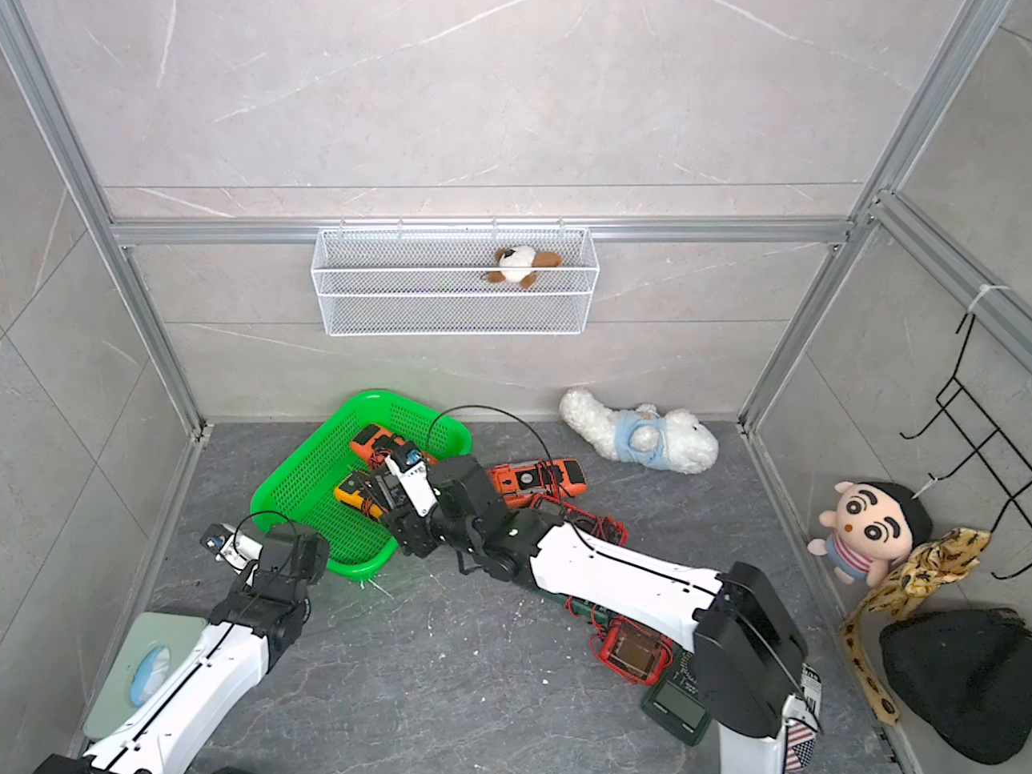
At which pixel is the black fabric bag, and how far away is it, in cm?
(940, 658), 69.3 cm
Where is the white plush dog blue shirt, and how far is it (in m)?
(645, 436), 1.032 m
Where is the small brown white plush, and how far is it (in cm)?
(515, 264), 88.3 cm
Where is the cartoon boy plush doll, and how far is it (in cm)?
(871, 523), 82.8 cm
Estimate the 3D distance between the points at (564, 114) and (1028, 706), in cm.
91.2
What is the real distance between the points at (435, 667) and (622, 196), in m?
0.78
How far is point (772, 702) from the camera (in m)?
0.49
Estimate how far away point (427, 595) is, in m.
0.98
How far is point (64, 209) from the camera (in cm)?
85.3
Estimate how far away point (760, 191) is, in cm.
90.1
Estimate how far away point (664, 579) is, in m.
0.53
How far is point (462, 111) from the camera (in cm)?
80.8
